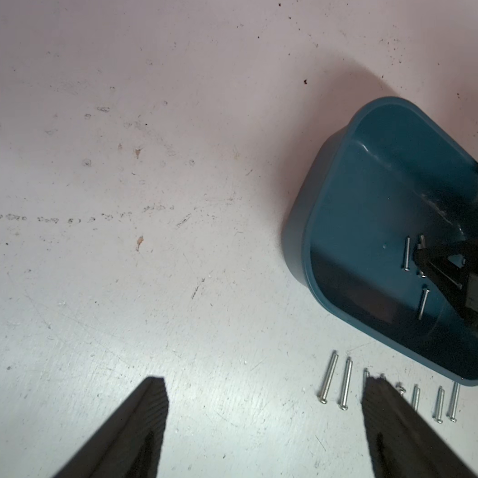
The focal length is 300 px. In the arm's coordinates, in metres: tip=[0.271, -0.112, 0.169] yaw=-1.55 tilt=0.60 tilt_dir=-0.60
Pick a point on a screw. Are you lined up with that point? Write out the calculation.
Screw: at (329, 376)
Going straight down, the gripper lands at: (187, 294)
Gap right in the picture ≈ 0.131 m
Gap up in the picture ≈ -0.082 m
Picture right, in the arm's axes = (cos(yaw), sin(yaw)) = (cos(-1.55), sin(-1.55)) = (0.021, -1.000)
Picture up, in the arm's axes = (-sin(yaw), cos(yaw)) = (1.000, 0.021)
Move = gap right × picture right + gap up × picture up = 0.131 × (0.021, -1.000) + (-0.082) × (1.000, 0.021) = (-0.079, -0.133) m
New position = tip + move = (0.271, -0.112) + (-0.079, -0.133) = (0.192, -0.245) m
Distance to move = √((-0.079)² + (-0.133)²) = 0.155 m
Lined up (within 0.02 m)? 0.155 ≥ 0.02, so no
